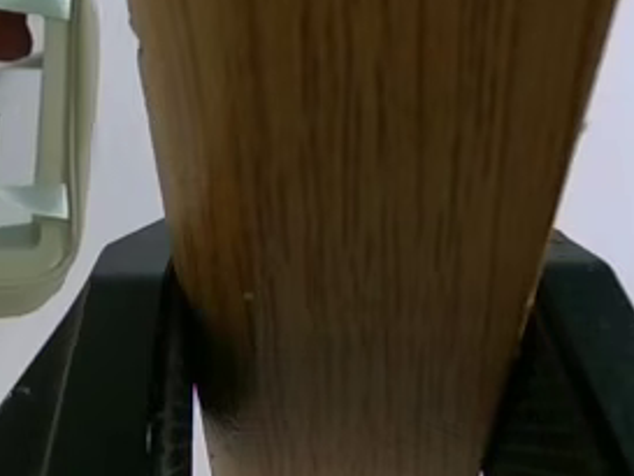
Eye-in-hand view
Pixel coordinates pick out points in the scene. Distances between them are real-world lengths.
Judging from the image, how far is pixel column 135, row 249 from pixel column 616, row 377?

4.1 cm.

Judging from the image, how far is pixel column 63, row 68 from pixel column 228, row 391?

48.3 cm.

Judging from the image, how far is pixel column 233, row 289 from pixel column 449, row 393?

2.1 cm.

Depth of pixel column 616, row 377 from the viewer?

6.8 cm.

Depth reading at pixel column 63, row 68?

52.9 cm.

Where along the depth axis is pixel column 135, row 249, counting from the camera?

8.2 cm.

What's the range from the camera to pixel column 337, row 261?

6.7 cm.

